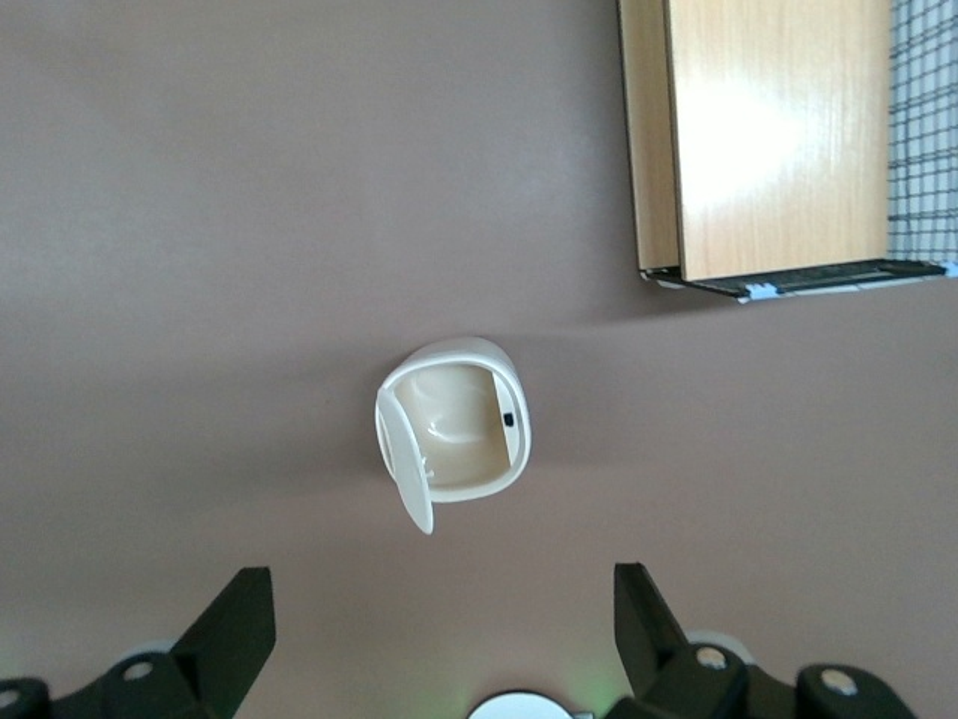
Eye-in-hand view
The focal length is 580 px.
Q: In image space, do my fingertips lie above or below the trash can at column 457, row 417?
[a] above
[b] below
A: b
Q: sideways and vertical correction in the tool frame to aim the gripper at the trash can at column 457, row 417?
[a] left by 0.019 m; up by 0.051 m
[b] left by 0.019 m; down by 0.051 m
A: b
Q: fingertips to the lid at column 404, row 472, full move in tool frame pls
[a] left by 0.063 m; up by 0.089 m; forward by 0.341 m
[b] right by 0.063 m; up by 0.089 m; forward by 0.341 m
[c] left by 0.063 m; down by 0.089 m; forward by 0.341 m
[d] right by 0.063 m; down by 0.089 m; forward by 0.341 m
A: c
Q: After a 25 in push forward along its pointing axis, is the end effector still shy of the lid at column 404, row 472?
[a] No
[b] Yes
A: a
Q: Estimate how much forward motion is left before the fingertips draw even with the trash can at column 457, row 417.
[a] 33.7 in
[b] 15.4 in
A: b
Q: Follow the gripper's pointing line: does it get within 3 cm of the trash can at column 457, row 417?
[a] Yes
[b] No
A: b
